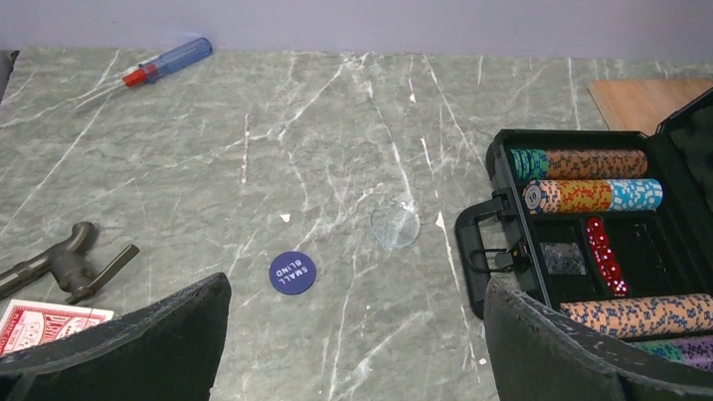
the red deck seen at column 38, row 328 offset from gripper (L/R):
left 29.4cm
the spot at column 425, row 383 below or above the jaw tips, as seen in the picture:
below
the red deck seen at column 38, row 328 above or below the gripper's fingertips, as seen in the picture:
below
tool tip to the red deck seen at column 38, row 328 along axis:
9.0cm
